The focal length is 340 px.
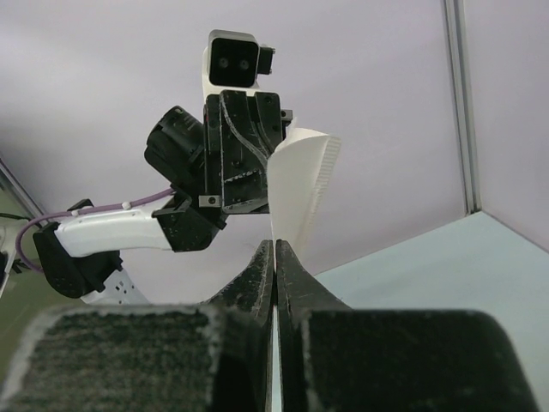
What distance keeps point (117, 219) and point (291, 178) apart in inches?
13.69

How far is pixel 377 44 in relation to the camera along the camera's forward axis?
709 mm

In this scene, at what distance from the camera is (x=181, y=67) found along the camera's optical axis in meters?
0.676

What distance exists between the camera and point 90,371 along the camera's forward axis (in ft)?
0.101

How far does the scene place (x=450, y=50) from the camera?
0.727 meters

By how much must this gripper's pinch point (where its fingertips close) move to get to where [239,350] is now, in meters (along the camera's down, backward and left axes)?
(0.001, 0.108, 0.004)

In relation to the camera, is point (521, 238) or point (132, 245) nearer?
point (132, 245)

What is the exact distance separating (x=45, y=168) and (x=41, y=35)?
26.6 centimetres

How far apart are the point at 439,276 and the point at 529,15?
50.9cm

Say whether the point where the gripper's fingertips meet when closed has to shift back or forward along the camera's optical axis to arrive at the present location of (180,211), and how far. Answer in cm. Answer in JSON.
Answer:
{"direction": "forward", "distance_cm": 23.0}

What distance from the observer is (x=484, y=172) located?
32.35 inches

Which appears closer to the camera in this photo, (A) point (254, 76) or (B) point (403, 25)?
(A) point (254, 76)

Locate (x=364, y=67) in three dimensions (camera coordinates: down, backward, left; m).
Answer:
(-0.306, -0.726, -0.187)

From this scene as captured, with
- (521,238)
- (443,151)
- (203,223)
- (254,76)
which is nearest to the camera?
(254,76)

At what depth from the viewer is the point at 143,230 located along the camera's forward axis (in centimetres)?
41.7

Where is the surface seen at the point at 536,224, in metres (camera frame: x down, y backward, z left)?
(0.035, -0.703, -0.548)

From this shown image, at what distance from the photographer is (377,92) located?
75.4 centimetres

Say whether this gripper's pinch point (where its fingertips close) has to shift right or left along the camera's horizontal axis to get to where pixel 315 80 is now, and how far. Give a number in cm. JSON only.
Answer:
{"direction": "right", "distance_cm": 8.1}

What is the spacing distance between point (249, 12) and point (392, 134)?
1.370ft

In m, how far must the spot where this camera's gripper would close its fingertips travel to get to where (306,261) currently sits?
0.791

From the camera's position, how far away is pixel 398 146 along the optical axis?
81.7 centimetres

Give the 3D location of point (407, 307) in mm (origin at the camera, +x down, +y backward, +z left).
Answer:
(208, -698, -271)

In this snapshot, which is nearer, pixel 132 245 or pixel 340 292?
pixel 132 245

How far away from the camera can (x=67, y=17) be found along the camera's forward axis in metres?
0.613

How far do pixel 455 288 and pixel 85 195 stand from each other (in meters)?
0.837

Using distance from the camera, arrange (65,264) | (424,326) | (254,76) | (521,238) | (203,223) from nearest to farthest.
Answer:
1. (424,326)
2. (254,76)
3. (203,223)
4. (65,264)
5. (521,238)

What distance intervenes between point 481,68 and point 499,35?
8.2cm
